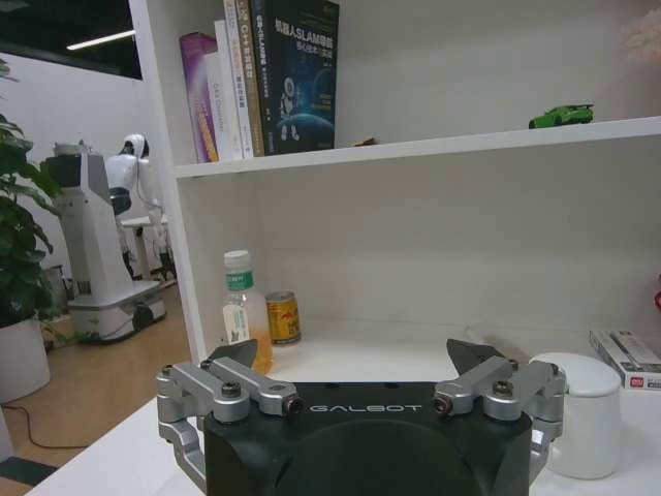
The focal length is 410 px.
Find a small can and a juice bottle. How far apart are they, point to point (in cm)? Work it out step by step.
Small can: at (281, 302), depth: about 74.4 cm
Juice bottle: at (244, 307), depth: about 62.8 cm
Gap across the image: about 4.4 cm
Depth gap = 74.4 - 62.8 = 11.6 cm
Distance = sqrt(gap across the image^2 + depth gap^2) = sqrt(4.4^2 + 11.6^2) = 12.4 cm
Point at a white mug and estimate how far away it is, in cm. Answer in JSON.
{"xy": [586, 452], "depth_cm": 39.0}
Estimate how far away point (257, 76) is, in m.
0.609
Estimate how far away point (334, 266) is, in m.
0.841
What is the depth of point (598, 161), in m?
0.635
